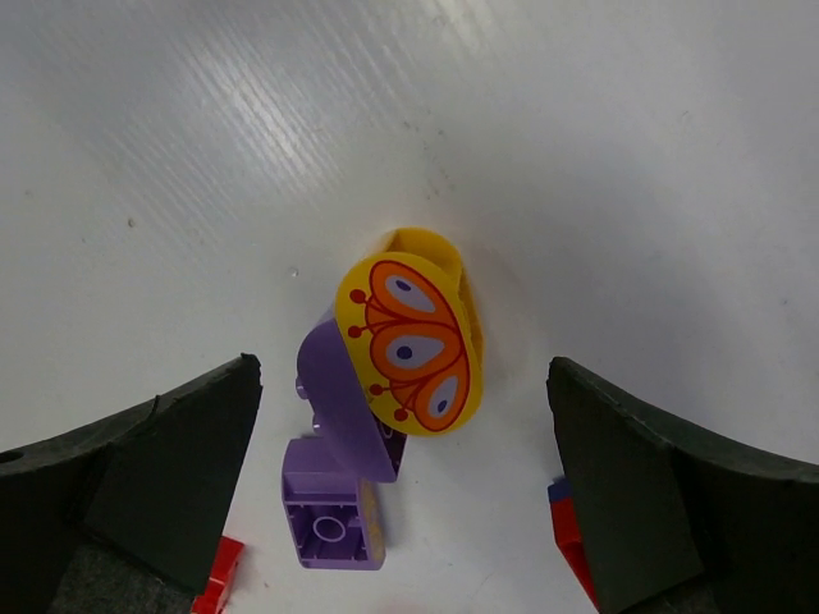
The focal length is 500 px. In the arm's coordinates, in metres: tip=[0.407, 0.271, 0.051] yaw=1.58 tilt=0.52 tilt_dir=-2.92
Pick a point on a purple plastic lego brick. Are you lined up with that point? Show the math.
Purple plastic lego brick: pixel (330, 504)
Going straight down, the gripper lands at: (404, 357)
Offset right in the picture: about -0.032 m
Offset up in the picture: about -0.070 m
Picture right, in the arm's axes = (cos(yaw), sin(yaw)) = (cos(1.58), sin(1.58)) = (-0.009, 1.000)
Picture up, in the arm's axes = (-sin(yaw), cos(yaw)) = (-1.000, -0.009)
Move = offset right * picture right + offset up * picture up = -0.032 * (-0.009, 1.000) + (-0.070) * (-1.000, -0.009) = (0.070, -0.031) m
Goal = tip + move = (0.407, 0.271) + (0.070, -0.031) = (0.477, 0.240) m
Length of the move = sqrt(0.070^2 + (-0.031)^2) = 0.077 m
Lined up (within 0.02 m)? 0.077 >= 0.02, so no
